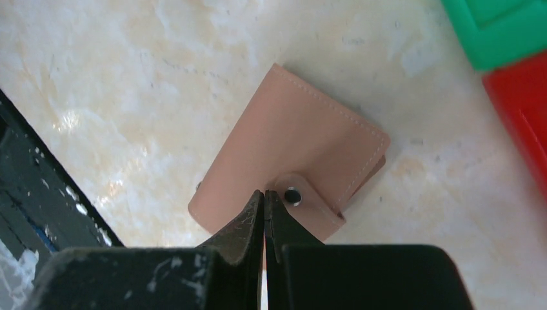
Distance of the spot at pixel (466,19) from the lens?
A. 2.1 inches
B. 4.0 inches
B
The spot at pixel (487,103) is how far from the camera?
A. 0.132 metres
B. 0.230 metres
A
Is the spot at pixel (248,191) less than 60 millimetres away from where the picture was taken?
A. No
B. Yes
A
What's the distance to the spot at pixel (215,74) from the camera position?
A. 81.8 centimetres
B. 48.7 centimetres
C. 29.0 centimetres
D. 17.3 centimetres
D
